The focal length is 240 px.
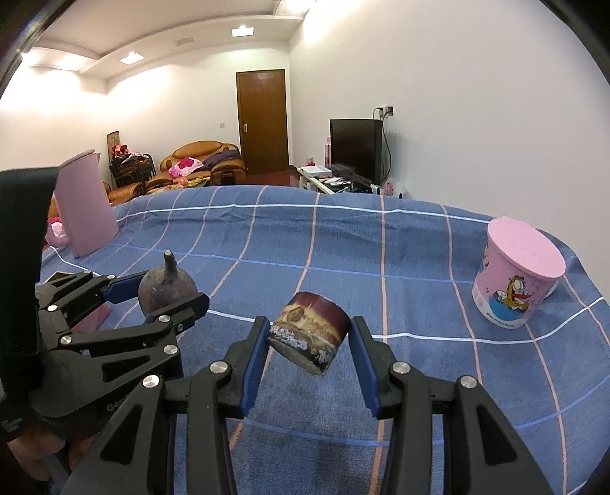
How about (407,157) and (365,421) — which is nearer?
(365,421)

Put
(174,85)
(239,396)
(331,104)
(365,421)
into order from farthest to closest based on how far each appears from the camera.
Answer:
(174,85) → (331,104) → (365,421) → (239,396)

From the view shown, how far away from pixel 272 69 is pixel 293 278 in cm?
459.3

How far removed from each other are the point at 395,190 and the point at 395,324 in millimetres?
1353

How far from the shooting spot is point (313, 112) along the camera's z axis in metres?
2.640

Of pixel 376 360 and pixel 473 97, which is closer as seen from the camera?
pixel 376 360

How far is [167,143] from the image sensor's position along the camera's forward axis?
127.78 inches

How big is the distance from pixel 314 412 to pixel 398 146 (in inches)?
60.98

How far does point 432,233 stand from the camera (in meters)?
0.261

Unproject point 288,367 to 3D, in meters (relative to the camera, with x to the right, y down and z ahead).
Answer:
(-0.015, 0.080, 0.164)

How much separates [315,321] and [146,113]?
15.718ft

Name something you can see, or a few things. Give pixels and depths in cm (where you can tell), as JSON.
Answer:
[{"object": "pink cartoon tub", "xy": [515, 282]}, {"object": "blue checked bedspread", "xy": [343, 244], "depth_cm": 28.8}]

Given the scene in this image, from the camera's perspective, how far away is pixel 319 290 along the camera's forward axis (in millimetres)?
239

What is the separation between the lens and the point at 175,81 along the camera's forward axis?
8.826 feet

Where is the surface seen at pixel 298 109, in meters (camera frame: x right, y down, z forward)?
(-0.145, -2.466, 3.197)

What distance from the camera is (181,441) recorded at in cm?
10.6

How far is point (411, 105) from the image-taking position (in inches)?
41.15

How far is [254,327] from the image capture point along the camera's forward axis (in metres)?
0.104
